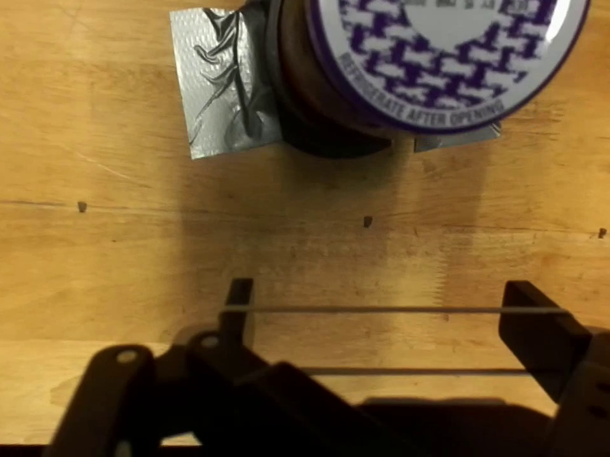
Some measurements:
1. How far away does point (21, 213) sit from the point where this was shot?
About 9.2 inches
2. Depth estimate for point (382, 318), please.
About 10.6 inches
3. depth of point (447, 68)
About 4.3 inches
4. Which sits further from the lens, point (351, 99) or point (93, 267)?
Point (93, 267)
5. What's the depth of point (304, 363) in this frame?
About 10.7 inches
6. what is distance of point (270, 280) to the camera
About 10.1 inches
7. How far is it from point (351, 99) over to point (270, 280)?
About 6.4 inches
